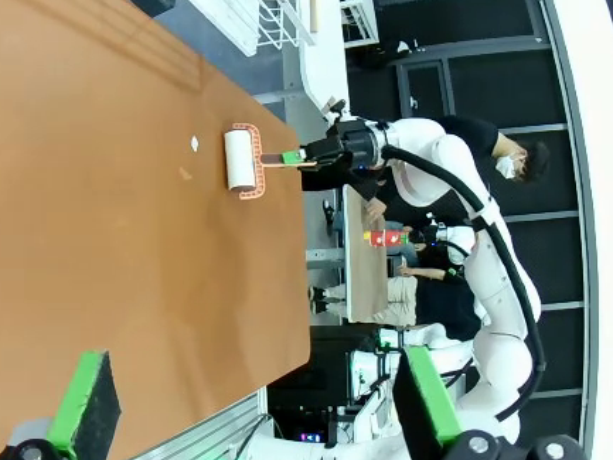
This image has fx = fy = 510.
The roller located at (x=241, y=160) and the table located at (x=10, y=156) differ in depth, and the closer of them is the table.
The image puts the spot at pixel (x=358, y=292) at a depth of eighty-three inches.
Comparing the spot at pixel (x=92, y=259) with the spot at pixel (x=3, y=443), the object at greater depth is the spot at pixel (x=92, y=259).
